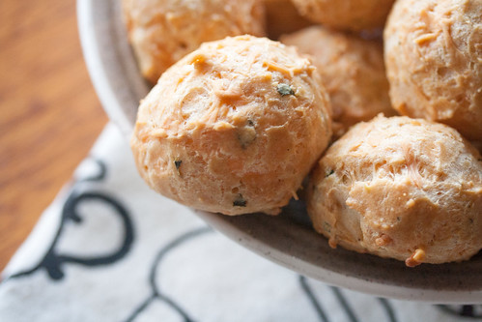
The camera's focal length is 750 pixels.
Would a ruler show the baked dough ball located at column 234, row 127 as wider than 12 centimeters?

no

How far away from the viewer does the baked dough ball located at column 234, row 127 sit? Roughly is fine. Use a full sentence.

Seen from the camera, the baked dough ball located at column 234, row 127 lies at a depth of 19 centimeters.

